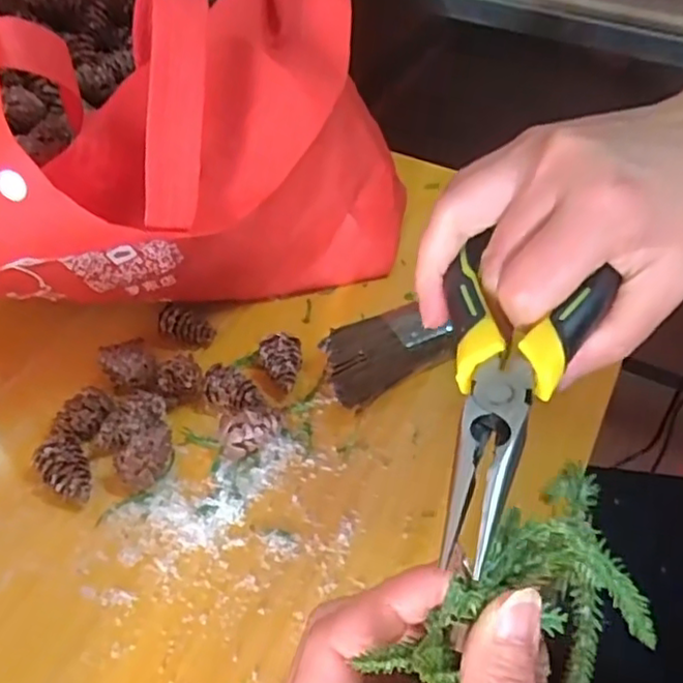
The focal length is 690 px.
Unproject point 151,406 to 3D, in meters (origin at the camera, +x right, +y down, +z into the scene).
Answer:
(-0.097, 0.033, 0.353)

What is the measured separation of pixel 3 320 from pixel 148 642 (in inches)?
8.84

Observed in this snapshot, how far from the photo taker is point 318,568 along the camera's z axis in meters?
0.31

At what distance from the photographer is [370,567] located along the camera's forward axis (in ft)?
1.03

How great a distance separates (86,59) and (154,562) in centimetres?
32.2

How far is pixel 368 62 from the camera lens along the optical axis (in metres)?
0.87

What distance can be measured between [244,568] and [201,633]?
33 millimetres

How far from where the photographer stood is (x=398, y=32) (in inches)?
30.21

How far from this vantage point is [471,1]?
2.151 ft

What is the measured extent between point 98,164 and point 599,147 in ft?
0.67

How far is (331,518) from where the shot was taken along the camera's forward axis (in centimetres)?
33.0

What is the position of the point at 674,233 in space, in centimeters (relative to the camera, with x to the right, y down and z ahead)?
(10.8, -3.5, 22.2)

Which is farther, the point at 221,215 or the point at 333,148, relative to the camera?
the point at 333,148

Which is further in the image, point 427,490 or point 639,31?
point 639,31

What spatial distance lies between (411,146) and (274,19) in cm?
65.5

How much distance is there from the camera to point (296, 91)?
0.34 m

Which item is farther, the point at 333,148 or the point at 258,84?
the point at 333,148

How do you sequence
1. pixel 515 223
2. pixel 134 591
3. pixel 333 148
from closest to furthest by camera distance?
pixel 515 223 → pixel 134 591 → pixel 333 148

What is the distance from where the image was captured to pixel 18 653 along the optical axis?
287 mm

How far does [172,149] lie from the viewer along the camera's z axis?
0.28m

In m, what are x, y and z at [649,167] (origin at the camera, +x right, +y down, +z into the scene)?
(0.098, -0.055, 0.216)

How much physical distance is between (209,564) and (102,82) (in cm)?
30.6

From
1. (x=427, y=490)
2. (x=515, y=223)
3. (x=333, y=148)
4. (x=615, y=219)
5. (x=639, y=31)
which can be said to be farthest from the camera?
(x=639, y=31)
